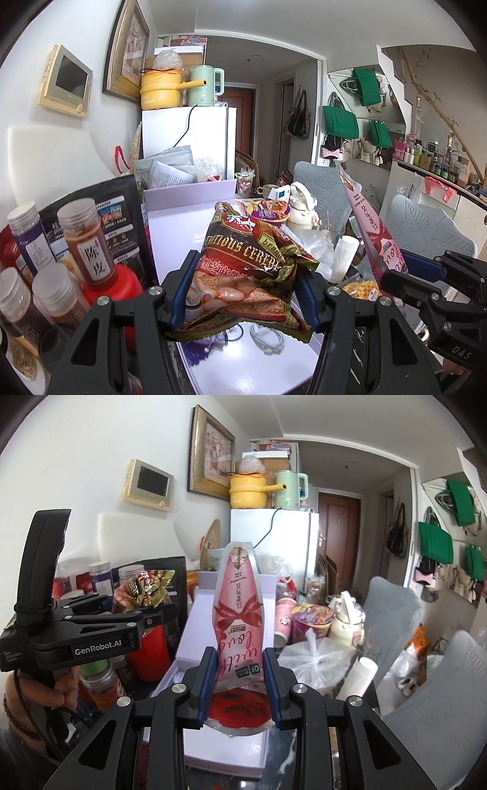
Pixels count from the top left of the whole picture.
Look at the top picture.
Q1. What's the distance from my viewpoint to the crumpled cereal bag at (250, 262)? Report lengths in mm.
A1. About 79 millimetres.

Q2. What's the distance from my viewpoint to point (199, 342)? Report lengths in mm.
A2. About 250 millimetres.

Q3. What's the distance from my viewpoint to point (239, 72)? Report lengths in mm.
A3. About 2522 millimetres.

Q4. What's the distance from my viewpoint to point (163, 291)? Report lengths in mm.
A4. About 74 millimetres.

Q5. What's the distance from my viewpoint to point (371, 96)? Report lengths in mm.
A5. About 1550 millimetres.

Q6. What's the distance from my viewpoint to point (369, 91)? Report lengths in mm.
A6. About 1523 millimetres.

